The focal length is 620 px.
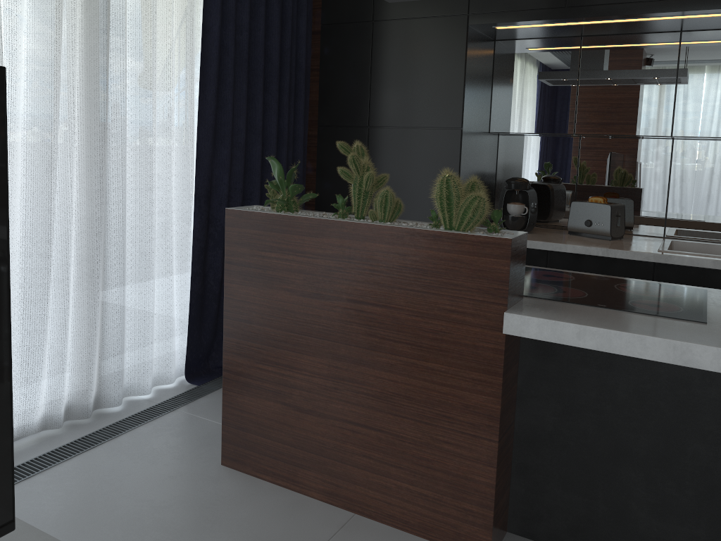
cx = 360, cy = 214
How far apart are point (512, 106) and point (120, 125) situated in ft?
7.23

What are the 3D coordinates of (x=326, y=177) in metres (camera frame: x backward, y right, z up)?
(-3.80, -0.21, 0.23)

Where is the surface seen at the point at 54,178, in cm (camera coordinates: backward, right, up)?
(-236, -116, 14)

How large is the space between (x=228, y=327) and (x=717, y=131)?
263 centimetres

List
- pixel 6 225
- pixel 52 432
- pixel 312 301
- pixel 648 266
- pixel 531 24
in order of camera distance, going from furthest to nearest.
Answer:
pixel 531 24 → pixel 648 266 → pixel 52 432 → pixel 312 301 → pixel 6 225

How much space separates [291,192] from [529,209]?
1.76m

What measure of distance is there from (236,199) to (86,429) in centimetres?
130

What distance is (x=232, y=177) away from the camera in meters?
3.27

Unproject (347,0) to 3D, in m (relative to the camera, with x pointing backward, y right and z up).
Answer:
(-3.64, -0.08, 1.25)

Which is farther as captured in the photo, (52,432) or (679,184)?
(679,184)

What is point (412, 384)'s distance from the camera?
1.91 metres

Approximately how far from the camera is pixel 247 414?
7.35 feet

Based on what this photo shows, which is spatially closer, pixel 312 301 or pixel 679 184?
pixel 312 301

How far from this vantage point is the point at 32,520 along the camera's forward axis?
1.94 meters

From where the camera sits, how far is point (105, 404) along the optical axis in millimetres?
2736

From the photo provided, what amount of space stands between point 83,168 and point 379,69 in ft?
5.68

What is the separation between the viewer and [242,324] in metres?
2.22

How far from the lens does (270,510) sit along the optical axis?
2047 mm

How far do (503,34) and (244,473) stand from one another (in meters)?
2.64

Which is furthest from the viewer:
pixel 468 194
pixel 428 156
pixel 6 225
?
pixel 428 156

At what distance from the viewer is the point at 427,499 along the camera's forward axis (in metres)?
1.91

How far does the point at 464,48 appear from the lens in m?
3.32

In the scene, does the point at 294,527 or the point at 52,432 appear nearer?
the point at 294,527
